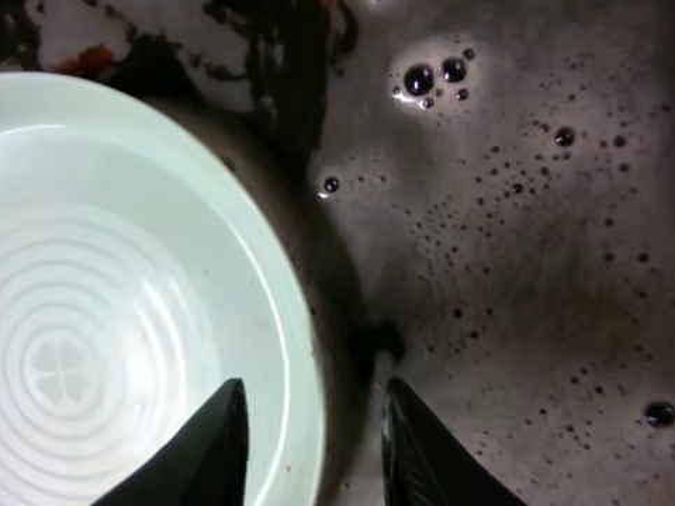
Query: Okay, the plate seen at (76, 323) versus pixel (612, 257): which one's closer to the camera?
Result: Should be pixel (612, 257).
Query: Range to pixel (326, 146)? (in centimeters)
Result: 13.0 cm or so.
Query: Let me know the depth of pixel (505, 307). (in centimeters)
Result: It's roughly 12.5 cm from the lens.
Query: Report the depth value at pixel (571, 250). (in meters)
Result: 0.122 m, roughly.
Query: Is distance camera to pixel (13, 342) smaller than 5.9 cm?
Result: No.
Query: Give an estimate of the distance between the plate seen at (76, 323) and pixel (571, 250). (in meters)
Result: roughly 0.148 m
